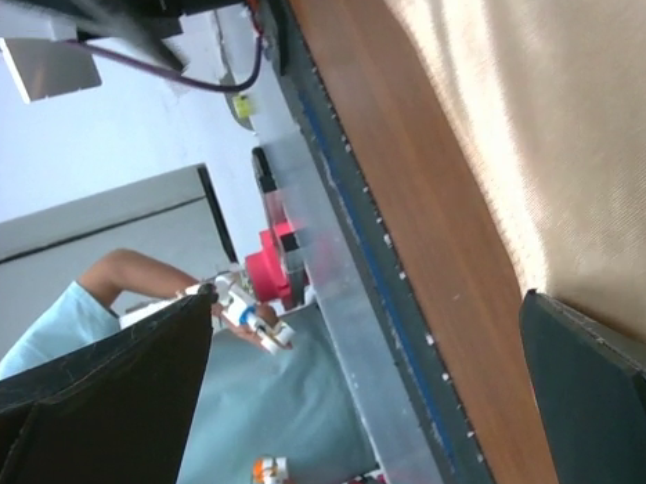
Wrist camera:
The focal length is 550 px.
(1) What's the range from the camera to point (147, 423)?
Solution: 11.1 centimetres
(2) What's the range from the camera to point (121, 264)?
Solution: 109.9 centimetres
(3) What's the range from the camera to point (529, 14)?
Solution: 12.4 centimetres
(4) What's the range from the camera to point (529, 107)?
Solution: 13.8 centimetres
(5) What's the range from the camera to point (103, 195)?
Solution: 257.3 centimetres
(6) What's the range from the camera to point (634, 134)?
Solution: 10.5 centimetres
